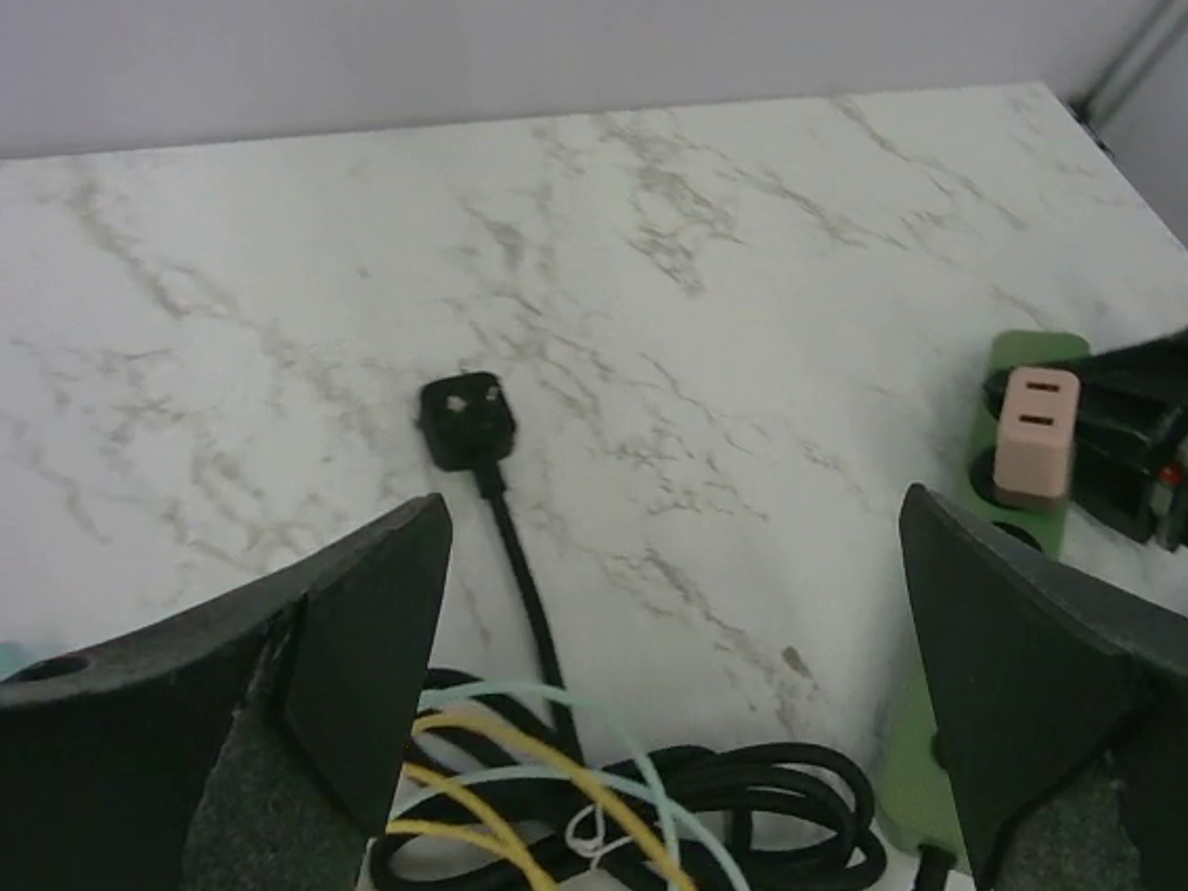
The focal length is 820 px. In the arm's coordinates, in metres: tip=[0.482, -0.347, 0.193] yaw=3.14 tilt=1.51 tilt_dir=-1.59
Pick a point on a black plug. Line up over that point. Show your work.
Black plug: at (468, 424)
Where the gripper would land: (558, 740)
Gap right in the picture ≈ -0.047 m
Gap up in the picture ≈ 0.114 m
Picture right, in the arm's axes = (cos(yaw), sin(yaw)) = (cos(3.14), sin(3.14)) = (-1.000, 0.002)
Picture up, in the arm's axes = (-sin(yaw), cos(yaw)) = (-0.002, -1.000)
Move = gap right · picture right + gap up · picture up = -0.047 · (-1.000, 0.002) + 0.114 · (-0.002, -1.000) = (0.047, -0.114) m
Goal = tip + move = (0.482, -0.347) + (0.047, -0.114) = (0.529, -0.461) m
Distance to move = √(0.047² + (-0.114)²) = 0.123 m
Already lined up (within 0.02 m)? 0.123 ≥ 0.02, so no
